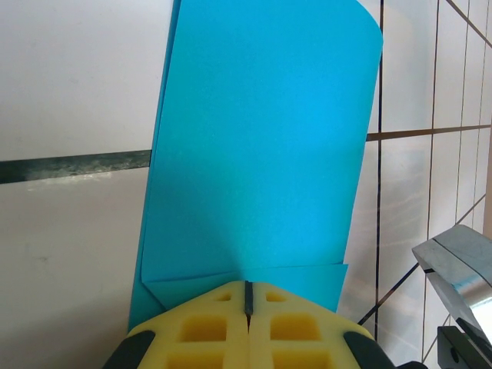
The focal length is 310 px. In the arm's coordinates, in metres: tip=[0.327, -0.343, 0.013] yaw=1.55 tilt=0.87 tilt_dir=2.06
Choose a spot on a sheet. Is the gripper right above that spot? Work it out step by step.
Sheet: at (262, 146)
Going straight down, the gripper lands at: (239, 292)
Gap right in the picture ≈ 0.009 m
Gap up in the picture ≈ 0.046 m
Picture right, in the arm's axes = (cos(yaw), sin(yaw)) = (cos(1.55), sin(1.55)) = (0.021, 1.000)
Picture up, in the arm's axes = (-sin(yaw), cos(yaw)) = (-1.000, 0.021)
Move = gap right × picture right + gap up × picture up = 0.009 × (0.021, 1.000) + 0.046 × (-1.000, 0.021) = (-0.046, 0.010) m
New position = tip + move = (0.327, -0.343) + (-0.046, 0.010) = (0.281, -0.333) m
Distance to move = √((-0.046)² + 0.010²) = 0.047 m
Lined up (within 0.02 m)? 0.047 ≥ 0.02, so no
